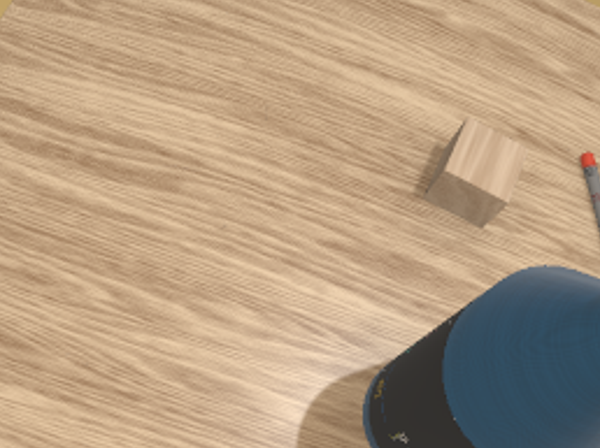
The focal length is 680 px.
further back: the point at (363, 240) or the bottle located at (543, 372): The point at (363, 240)
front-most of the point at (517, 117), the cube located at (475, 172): The cube located at (475, 172)
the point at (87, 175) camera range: 37.2 centimeters
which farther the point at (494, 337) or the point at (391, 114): The point at (391, 114)
